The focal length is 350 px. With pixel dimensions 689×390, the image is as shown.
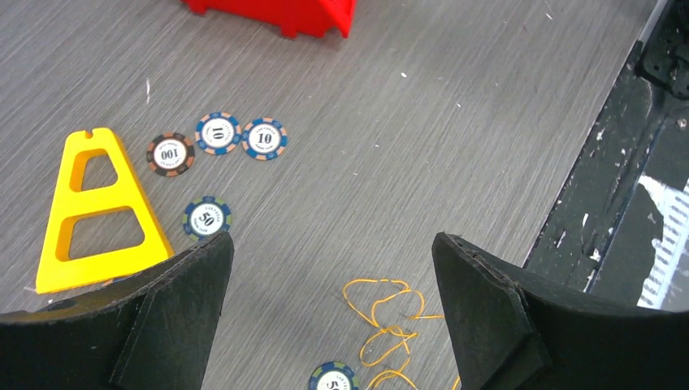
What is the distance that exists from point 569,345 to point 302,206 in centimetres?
25.9

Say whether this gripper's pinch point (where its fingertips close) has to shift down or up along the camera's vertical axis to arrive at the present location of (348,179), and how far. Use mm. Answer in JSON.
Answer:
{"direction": "up", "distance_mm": 33}

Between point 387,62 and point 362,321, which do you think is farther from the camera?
point 387,62

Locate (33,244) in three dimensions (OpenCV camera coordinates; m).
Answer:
(-0.251, 0.039, 0.280)

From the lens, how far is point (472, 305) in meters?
0.108

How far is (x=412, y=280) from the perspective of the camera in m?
0.307

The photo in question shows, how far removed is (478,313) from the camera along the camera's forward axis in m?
0.103

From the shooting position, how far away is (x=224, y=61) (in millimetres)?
332

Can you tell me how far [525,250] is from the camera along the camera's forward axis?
323mm

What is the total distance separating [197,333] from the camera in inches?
4.34

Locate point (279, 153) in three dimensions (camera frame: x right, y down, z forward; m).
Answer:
(-0.059, -0.038, 0.316)

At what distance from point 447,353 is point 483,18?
1.113 ft

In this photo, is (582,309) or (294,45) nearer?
(582,309)

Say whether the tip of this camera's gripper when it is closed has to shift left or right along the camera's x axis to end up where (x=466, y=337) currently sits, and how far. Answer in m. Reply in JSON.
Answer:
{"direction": "right", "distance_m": 0.043}

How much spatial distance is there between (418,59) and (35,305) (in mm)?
396

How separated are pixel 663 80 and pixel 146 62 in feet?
1.723

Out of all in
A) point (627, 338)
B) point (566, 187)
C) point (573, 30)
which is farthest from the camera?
point (573, 30)

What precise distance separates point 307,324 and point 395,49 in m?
0.275

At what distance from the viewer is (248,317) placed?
0.939 ft

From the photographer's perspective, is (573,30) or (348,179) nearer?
(348,179)

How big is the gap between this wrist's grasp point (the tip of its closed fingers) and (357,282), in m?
0.163

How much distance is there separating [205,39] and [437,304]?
1.071 feet

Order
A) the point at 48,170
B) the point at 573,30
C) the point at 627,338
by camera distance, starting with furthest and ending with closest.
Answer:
the point at 573,30 > the point at 48,170 > the point at 627,338

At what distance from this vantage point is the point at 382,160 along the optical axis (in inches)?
12.88

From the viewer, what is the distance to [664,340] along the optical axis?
0.049 metres

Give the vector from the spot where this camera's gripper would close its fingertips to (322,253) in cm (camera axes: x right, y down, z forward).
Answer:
(-1.6, 3.2, 15.4)

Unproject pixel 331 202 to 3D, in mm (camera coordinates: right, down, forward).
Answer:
(-12, 6, 314)
